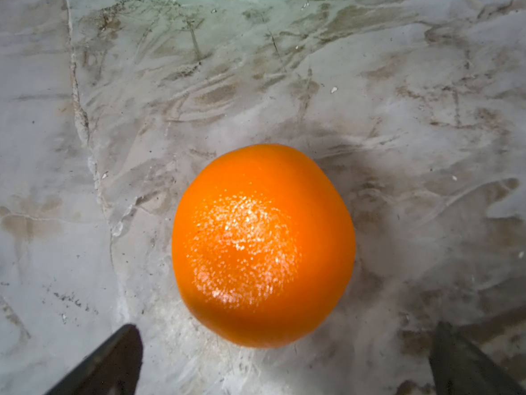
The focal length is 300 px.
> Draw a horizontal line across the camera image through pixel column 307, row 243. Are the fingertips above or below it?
below
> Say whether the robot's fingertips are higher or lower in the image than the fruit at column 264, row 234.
lower
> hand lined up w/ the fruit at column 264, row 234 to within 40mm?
yes
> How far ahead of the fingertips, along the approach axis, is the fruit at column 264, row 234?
26mm
